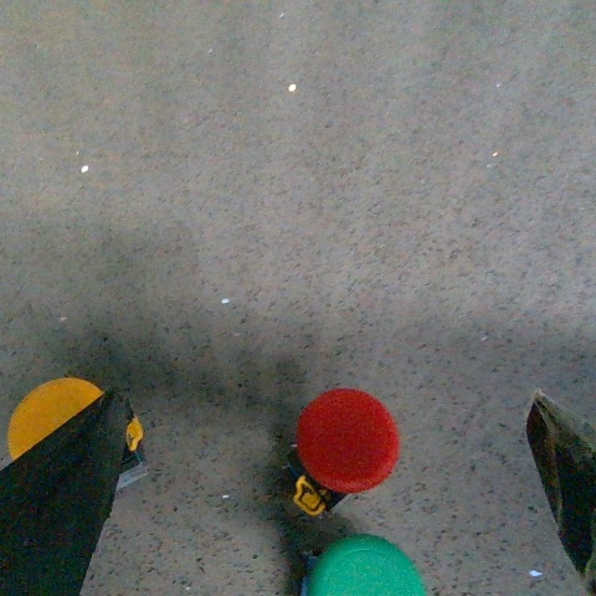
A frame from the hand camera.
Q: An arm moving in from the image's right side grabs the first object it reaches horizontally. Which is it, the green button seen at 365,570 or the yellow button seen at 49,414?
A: the green button
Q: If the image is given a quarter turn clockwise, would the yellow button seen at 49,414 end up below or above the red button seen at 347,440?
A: above
